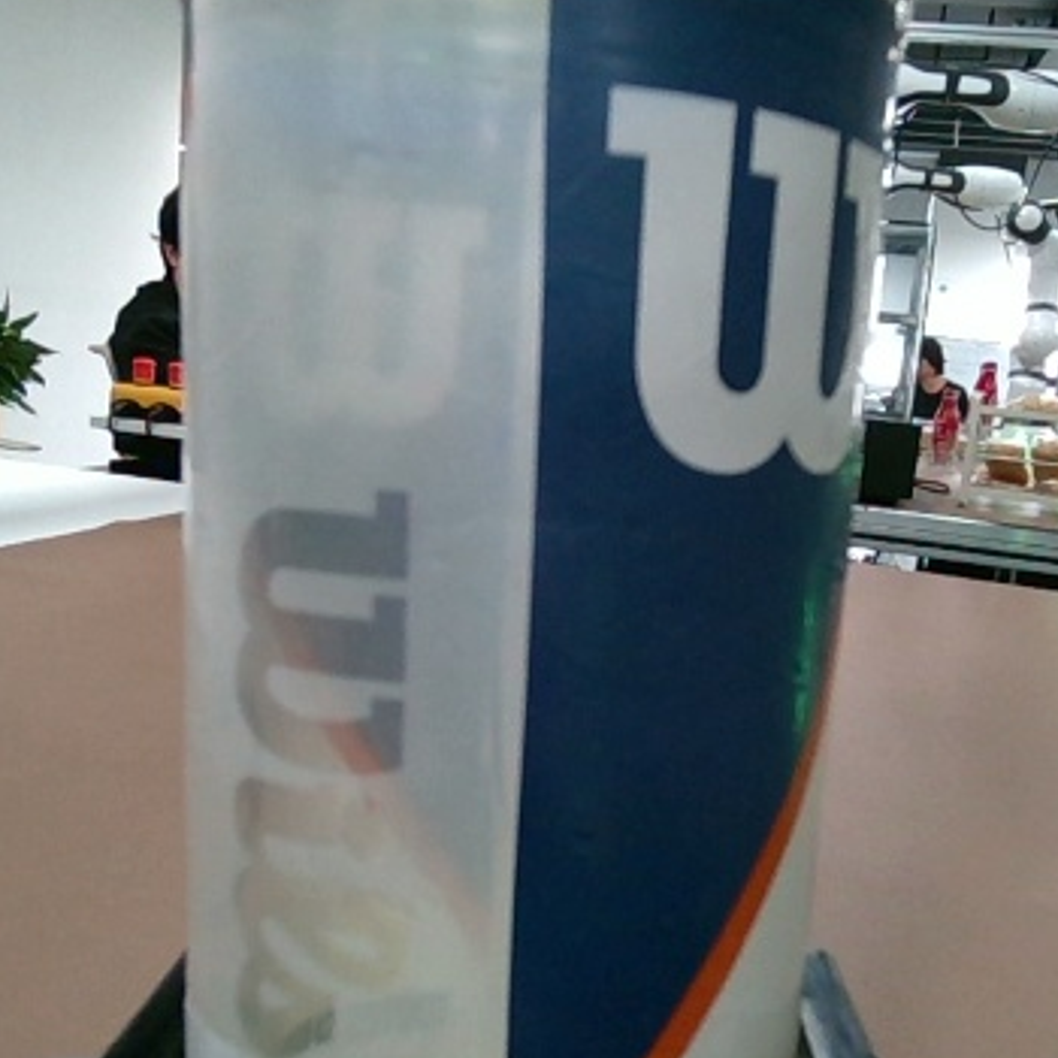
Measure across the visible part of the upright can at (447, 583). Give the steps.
Real size ≈ 5.6 cm
Endpoints: (188, 583), (841, 583)
Size in pixels = 841 - 188 = 653 px
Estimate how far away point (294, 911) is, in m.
0.095
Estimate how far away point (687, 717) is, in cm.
9.3
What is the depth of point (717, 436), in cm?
9.0
